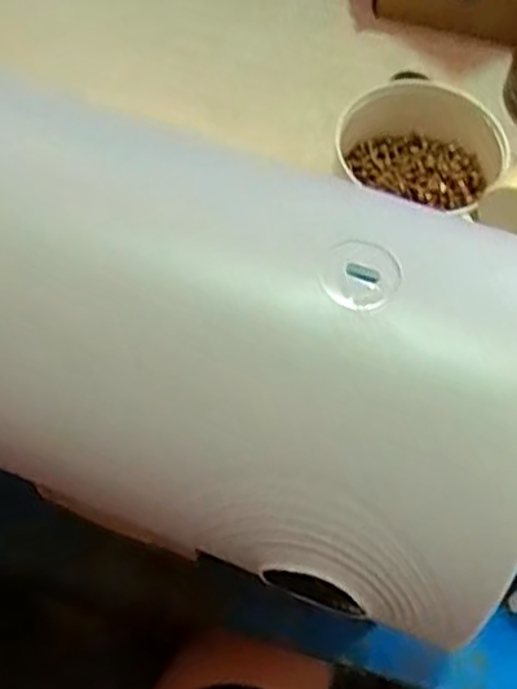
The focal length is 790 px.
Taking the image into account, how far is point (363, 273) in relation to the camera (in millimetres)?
252

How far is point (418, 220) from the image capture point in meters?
0.286

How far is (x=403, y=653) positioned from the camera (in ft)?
1.355

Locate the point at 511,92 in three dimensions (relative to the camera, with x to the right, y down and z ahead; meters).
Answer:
(0.204, -0.204, 0.626)

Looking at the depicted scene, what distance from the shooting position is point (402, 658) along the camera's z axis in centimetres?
41.4

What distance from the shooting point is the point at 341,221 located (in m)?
0.287

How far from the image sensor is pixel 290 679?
23.20 inches

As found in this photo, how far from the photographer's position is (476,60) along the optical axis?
26.24 inches

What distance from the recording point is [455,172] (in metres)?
0.543

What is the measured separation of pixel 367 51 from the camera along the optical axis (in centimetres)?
67.8
